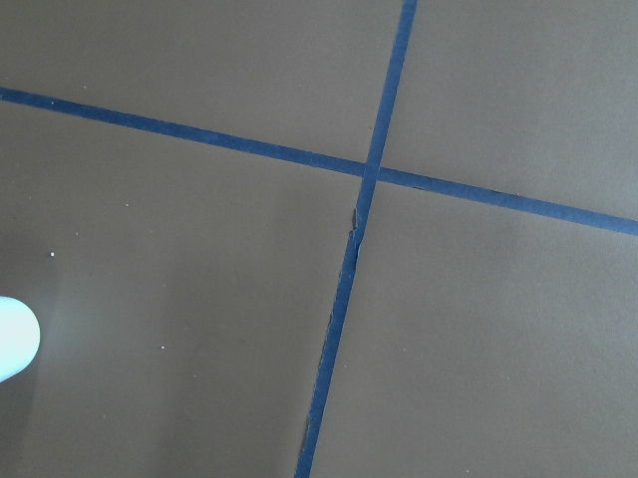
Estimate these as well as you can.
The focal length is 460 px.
Question: How far away does pixel <276, 340> sit from the point where this was shot in inches? Tell me briefly.
Answer: I'd estimate 12.9 in.

Question: For the log: distance between pixel <199, 353> and pixel <93, 236> in inches? Tell me briefly.
Answer: 4.6 in

Question: How far does the camera sit from pixel <93, 236> in inches? Tell me briefly.
Answer: About 13.4 in.

Question: Could you estimate how far pixel <571, 309> is from the camera in inches? Tell me briefly.
Answer: It's roughly 12.7 in from the lens.

Question: Checking: how far is pixel <276, 340> from pixel <615, 194> in inches? Tell me briefly.
Answer: Roughly 10.3 in in a straight line.

Question: what is distance between pixel <571, 309> and pixel <475, 95>
(in inches) Tell me briefly.
Answer: Just about 6.6 in.

